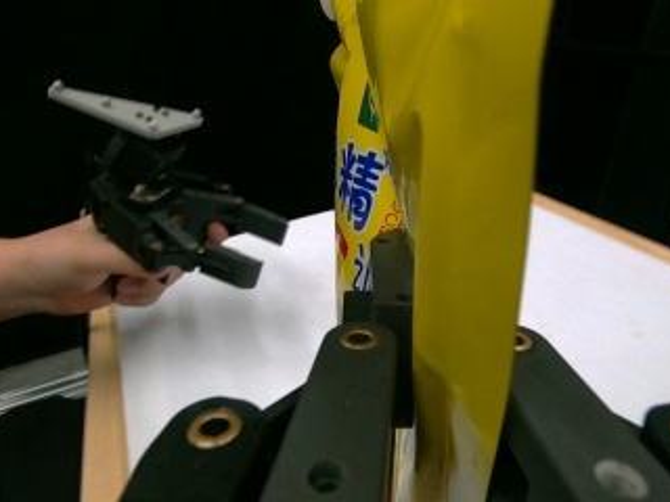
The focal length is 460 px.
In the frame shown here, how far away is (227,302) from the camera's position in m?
0.45

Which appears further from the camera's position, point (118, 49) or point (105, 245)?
point (118, 49)

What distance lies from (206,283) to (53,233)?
15.8 centimetres

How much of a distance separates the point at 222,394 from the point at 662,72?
139.2 centimetres

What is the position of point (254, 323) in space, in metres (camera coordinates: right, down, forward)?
(-0.071, 0.065, 0.417)

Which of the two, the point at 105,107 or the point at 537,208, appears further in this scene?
the point at 537,208

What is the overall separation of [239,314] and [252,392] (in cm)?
10.1

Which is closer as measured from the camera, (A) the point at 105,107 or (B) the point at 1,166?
(A) the point at 105,107

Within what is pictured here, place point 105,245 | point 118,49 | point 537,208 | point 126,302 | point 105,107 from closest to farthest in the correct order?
1. point 105,107
2. point 105,245
3. point 126,302
4. point 537,208
5. point 118,49

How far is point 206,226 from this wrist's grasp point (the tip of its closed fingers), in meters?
0.29

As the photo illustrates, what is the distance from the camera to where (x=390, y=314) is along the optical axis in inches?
3.27

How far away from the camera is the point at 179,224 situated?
35.7 cm

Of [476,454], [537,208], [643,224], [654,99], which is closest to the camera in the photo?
[476,454]

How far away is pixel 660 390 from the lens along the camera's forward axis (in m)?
0.30

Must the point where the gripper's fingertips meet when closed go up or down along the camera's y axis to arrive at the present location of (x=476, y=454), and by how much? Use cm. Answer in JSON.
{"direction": "down", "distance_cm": 2.2}

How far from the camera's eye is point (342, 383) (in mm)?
65

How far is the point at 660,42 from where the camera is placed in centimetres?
118.9

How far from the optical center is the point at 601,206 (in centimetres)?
132.9

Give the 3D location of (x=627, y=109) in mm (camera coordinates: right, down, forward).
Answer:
(804, -390, 1187)

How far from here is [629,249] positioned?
17.92 inches

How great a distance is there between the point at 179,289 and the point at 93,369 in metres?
0.11

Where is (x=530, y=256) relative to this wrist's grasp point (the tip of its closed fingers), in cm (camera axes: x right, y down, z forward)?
(18.9, -0.1, 35.2)

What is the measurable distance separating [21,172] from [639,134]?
1.51m

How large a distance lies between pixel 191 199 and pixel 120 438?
6.97 inches

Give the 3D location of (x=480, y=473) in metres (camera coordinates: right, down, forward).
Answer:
(0.021, 0.032, 0.063)

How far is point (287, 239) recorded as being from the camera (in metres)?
0.55

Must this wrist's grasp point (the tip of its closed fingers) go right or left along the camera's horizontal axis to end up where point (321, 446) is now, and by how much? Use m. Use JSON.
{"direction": "left", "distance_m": 0.019}
